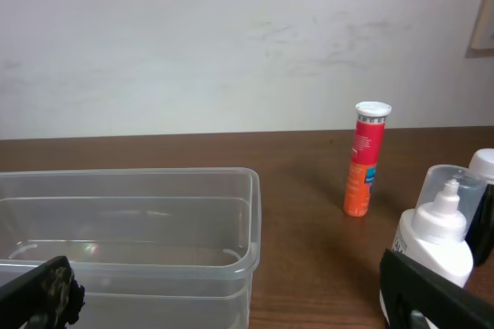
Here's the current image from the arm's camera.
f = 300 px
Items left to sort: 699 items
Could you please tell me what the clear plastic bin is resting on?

A brown tabletop

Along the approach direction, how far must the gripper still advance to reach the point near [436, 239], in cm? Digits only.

8.3

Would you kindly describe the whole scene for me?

A dark brown surface stands against a pale wall, with an empty clear plastic bin on the left. Towards the right are a red and orange tube with a white lid, a white bottle with a pointed nozzle, and a dark bottle with a white cap partly cut off by the edge. Black gripper fingers show at the lower left and lower right.

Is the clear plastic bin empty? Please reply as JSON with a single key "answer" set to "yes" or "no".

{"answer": "yes"}

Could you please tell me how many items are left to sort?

699 items

